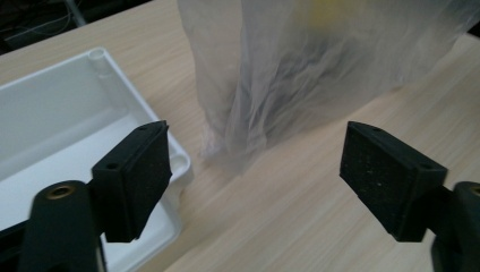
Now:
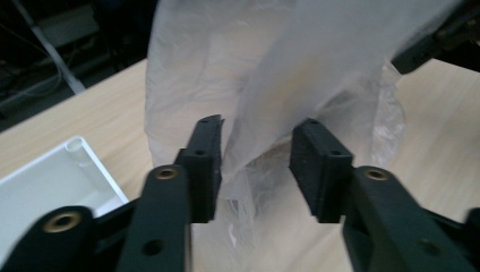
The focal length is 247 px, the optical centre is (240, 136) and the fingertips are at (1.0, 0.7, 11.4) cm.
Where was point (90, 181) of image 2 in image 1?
[106, 96]
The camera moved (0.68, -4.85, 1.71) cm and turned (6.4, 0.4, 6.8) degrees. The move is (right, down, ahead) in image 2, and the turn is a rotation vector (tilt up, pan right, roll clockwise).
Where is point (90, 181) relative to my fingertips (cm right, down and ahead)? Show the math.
In image 1: (106, 96)
Lens distortion: small
With the camera's turn undone = (106, 96) rotated by (-6.4, -0.4, -6.8) degrees = (103, 140)
Parallax in y = 140 − 181 = -41 px
Pixels from centre = 140 − 136 = 4 px
Depth = (focal length × move down − pixels from centre × move ahead) ÷ parallax = (247 × (-4.85) − 4 × 1.71) ÷ (-41) = (-1197.95 − 6.84) ÷ (-41) = -1204.79 ÷ (-41) = 29.4 cm
Right of the camera ≈ -18.0 cm
Down from the camera ≈ 5.5 cm
From the fingertips = (right, down, depth) − fingertips = (-18.0, 5.5, 29.4) − (1.0, 0.7, 11.4) = (-19.0, 4.8, 18.0) cm
Between the fingers? no
